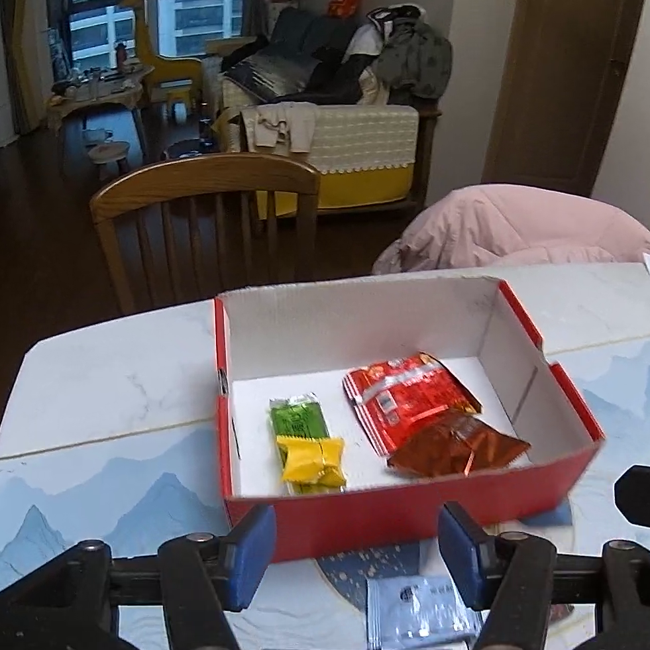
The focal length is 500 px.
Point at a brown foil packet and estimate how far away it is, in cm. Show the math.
Position in the image: (456, 450)
Opposite edges: (396, 449), (515, 437)
Size in pixels = √((515 - 396)² + (449 - 437)²) = 120 px
Real size ≈ 10.1 cm
Distance from the camera = focal length · real size / size in pixels = 500 · 10.1 / 120 = 42.1 cm
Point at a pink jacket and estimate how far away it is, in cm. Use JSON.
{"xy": [516, 225], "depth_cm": 82.6}
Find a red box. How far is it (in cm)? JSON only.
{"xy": [403, 517], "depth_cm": 34.4}
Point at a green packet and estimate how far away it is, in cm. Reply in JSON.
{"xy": [297, 421], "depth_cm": 43.9}
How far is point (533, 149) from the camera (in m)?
2.20
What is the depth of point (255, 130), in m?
1.62
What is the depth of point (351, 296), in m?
0.45
